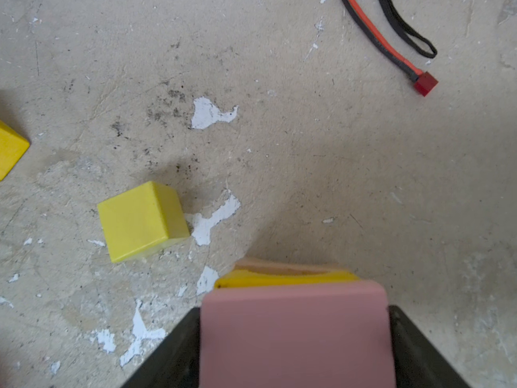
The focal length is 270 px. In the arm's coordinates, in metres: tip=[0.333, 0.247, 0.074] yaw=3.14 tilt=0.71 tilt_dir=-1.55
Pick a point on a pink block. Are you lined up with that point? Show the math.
Pink block: at (292, 343)
Where the gripper would land if lowered vertically: (290, 323)
Gap right in the picture ≈ 0.001 m
Gap up in the picture ≈ -0.002 m
Picture right, in the arm's axes = (cos(yaw), sin(yaw)) = (cos(3.14), sin(3.14)) = (-1.000, 0.002)
Picture up, in the arm's axes = (-sin(yaw), cos(yaw)) = (-0.002, -1.000)
Move = gap right × picture right + gap up × picture up = 0.001 × (-1.000, 0.002) + (-0.002) × (-0.002, -1.000) = (-0.001, 0.002) m
Target = tip + move = (0.333, 0.247) + (-0.001, 0.002) = (0.332, 0.249) m
Length of the move = √((-0.001)² + 0.002²) = 0.002 m
Lined up (within 0.02 m)? 0.002 < 0.02, so yes
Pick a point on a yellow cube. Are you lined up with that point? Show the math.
Yellow cube: at (144, 224)
Where the gripper would land if lowered vertically: (290, 323)
Gap right in the picture ≈ -0.074 m
Gap up in the picture ≈ 0.035 m
Picture right, in the arm's axes = (cos(yaw), sin(yaw)) = (cos(3.14), sin(3.14)) = (-1.000, 0.002)
Picture up, in the arm's axes = (-sin(yaw), cos(yaw)) = (-0.002, -1.000)
Move = gap right × picture right + gap up × picture up = -0.074 × (-1.000, 0.002) + 0.035 × (-0.002, -1.000) = (0.074, -0.035) m
Target = tip + move = (0.333, 0.247) + (0.074, -0.035) = (0.407, 0.212) m
Length of the move = √(0.074² + (-0.035)²) = 0.082 m
Lined up (within 0.02 m)? 0.082 ≥ 0.02, so no
